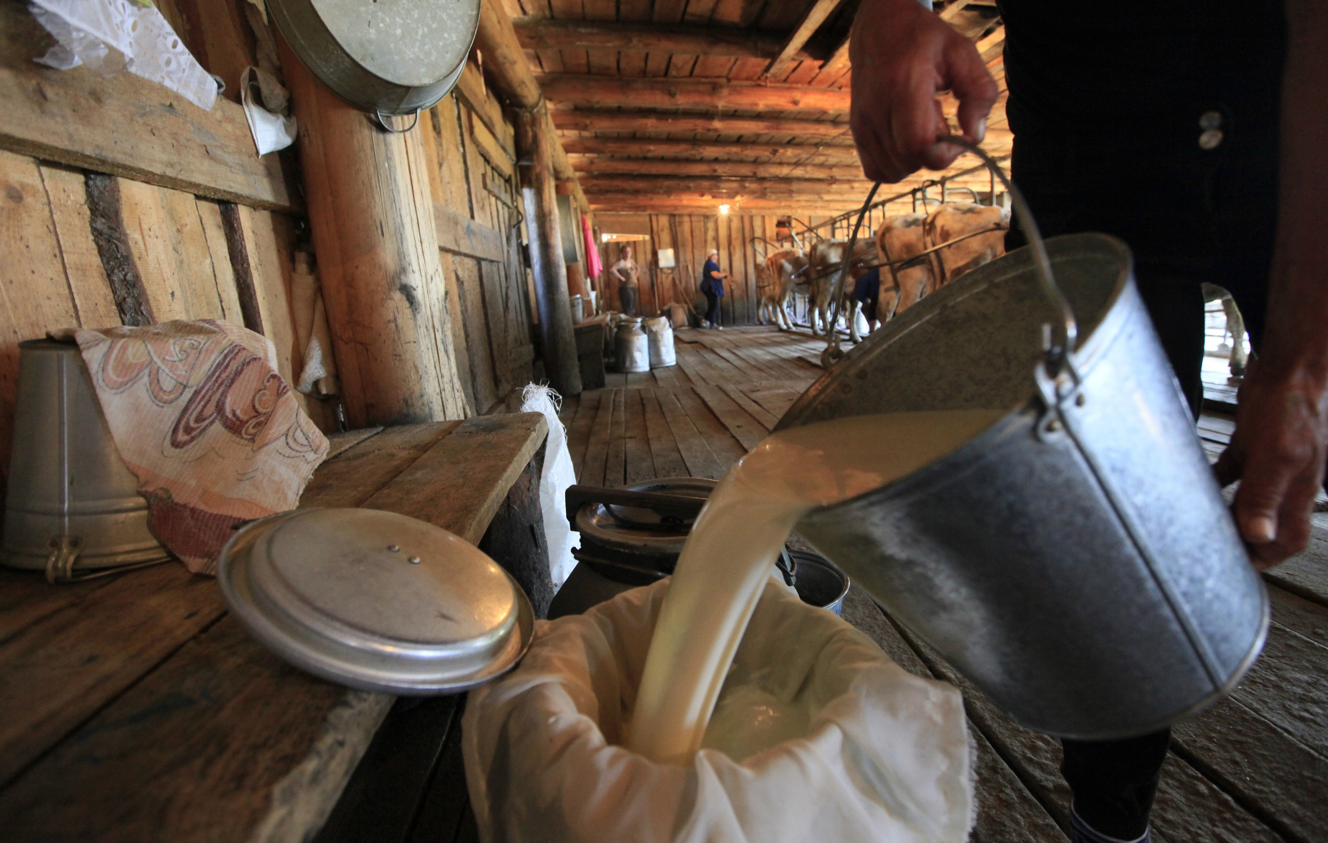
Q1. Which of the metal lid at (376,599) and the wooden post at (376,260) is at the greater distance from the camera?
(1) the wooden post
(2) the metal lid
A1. 1

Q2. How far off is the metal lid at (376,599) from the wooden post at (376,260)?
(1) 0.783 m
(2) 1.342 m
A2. 1

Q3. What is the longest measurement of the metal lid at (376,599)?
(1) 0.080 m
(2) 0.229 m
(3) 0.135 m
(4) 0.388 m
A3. 2

